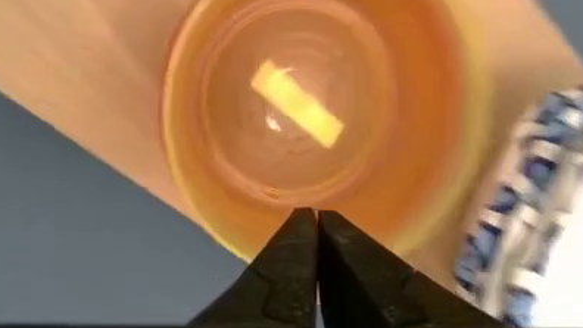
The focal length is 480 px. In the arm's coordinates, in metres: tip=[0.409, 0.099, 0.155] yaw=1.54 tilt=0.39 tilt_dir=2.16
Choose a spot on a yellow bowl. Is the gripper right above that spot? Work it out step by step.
Yellow bowl: at (327, 94)
Spot straight below the gripper: (220, 159)
Gap right in the picture ≈ 0.049 m
Gap up in the picture ≈ 0.028 m
Picture right, in the arm's axes = (cos(yaw), sin(yaw)) = (cos(1.54), sin(1.54)) = (0.031, 1.000)
Picture up, in the arm's axes = (-sin(yaw), cos(yaw)) = (-1.000, 0.031)
Move = gap right × picture right + gap up × picture up = 0.049 × (0.031, 1.000) + 0.028 × (-1.000, 0.031) = (-0.026, 0.050) m
New position = tip + move = (0.409, 0.099) + (-0.026, 0.050) = (0.383, 0.149) m
Length of the move = √((-0.026)² + 0.050²) = 0.056 m
Lined up (within 0.02 m)? 0.056 ≥ 0.02, so no
